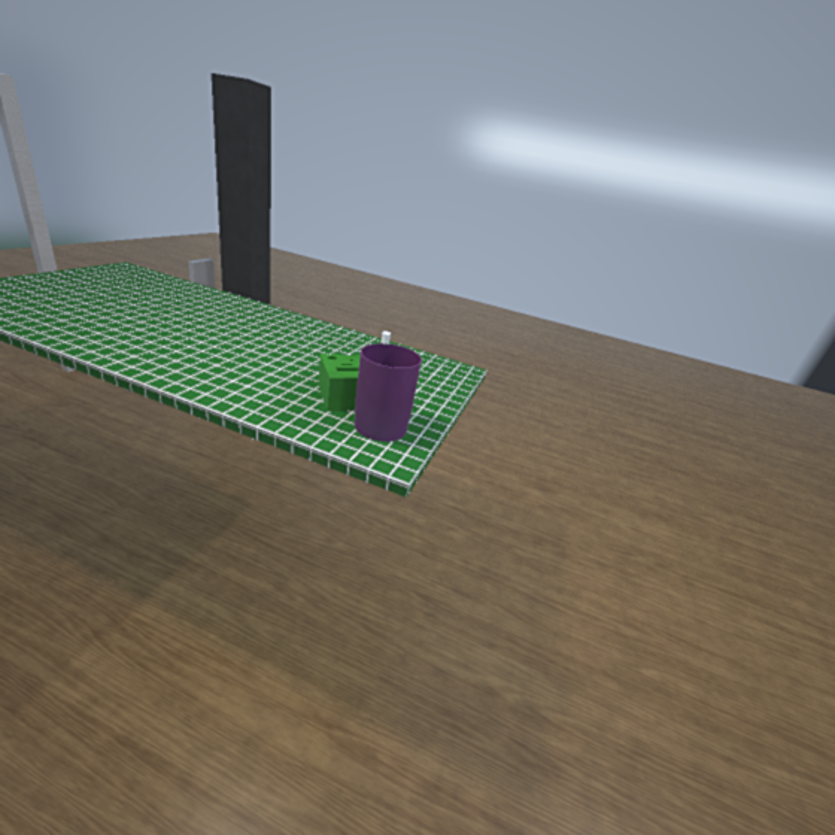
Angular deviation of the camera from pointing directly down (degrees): 61
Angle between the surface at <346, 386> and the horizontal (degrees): 90
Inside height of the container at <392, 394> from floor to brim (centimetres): 14
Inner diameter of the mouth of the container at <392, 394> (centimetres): 10
